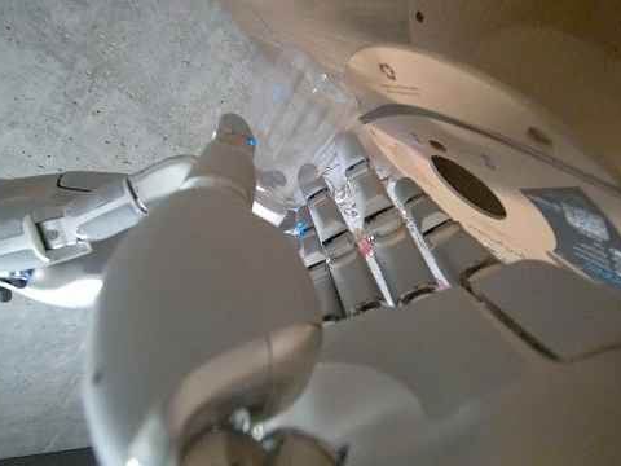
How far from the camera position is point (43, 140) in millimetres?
614

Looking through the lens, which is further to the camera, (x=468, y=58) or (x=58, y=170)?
(x=58, y=170)

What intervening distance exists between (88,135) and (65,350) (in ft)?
2.194

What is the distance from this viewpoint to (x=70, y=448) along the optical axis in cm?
115.4

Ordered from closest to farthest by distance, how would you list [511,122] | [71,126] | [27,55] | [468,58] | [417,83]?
[511,122] < [417,83] < [468,58] < [27,55] < [71,126]

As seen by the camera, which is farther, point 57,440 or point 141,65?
point 57,440

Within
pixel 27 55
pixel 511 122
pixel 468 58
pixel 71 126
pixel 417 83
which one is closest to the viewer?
pixel 511 122

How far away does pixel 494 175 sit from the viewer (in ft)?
0.448

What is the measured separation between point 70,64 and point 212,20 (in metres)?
0.298

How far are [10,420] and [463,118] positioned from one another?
1.485 m

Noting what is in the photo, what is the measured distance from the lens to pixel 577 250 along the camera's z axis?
0.133 meters

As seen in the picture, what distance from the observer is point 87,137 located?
64.9 cm

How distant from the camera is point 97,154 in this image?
67.6cm

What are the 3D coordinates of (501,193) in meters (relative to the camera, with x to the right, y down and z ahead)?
(0.096, -0.018, 0.147)

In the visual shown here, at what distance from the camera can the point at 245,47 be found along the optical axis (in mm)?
712

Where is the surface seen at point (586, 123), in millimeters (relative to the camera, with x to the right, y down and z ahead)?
(122, -44, 130)

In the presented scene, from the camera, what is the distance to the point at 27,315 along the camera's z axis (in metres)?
0.789

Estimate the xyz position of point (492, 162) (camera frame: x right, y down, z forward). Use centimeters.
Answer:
(8.0, -2.8, 12.8)

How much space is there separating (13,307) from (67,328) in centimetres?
14.7

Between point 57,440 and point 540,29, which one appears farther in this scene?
point 57,440

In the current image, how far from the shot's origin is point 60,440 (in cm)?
110.7

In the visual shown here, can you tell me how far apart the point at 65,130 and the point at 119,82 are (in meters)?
0.151
